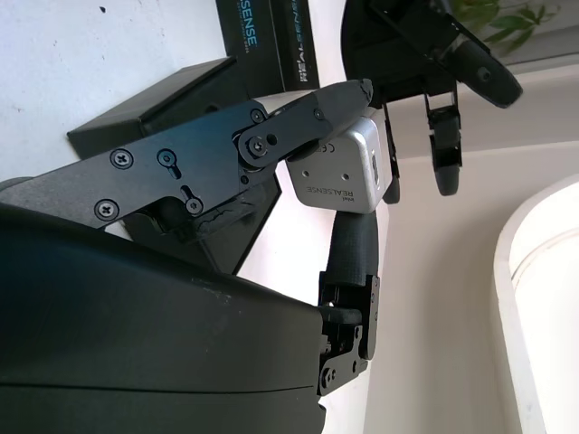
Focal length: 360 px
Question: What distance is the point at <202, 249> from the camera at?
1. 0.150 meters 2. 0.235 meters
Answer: 1

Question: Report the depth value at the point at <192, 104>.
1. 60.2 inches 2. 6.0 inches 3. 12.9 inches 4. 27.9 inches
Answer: 2

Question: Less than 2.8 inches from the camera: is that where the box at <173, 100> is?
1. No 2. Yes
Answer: 1

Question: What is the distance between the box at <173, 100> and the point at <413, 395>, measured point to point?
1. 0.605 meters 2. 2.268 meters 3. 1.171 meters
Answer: 1

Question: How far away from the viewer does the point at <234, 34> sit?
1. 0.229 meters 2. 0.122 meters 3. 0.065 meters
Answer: 1

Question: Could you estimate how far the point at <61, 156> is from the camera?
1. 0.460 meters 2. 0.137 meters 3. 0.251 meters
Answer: 2

